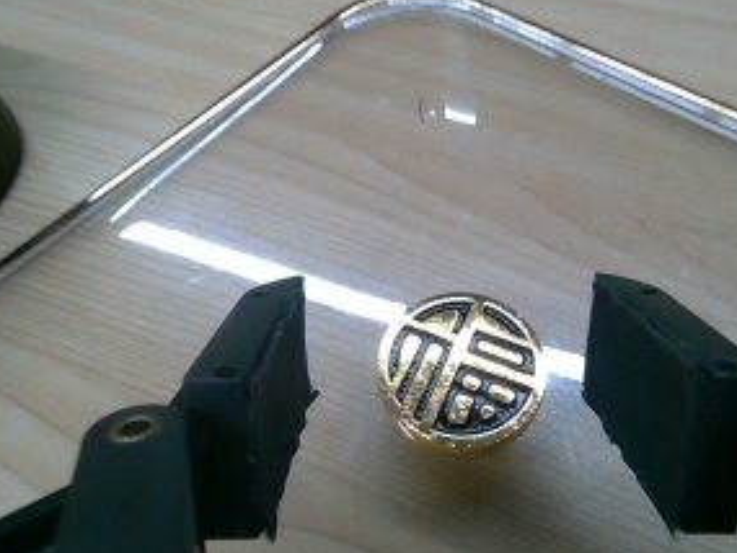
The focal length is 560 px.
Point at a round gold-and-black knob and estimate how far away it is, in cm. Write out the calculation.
Position in the image: (461, 370)
Opposite edges: (381, 388), (541, 356)
Apparent size = sqrt((541 - 381)**2 + (388 - 356)**2) = 163 px
True size ~ 3.2 cm
Distance = focal length * true size / apparent size = 560 * 3.2 / 163 = 11.0 cm
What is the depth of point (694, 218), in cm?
16.0
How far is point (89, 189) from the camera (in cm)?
17.6
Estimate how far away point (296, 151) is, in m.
0.18
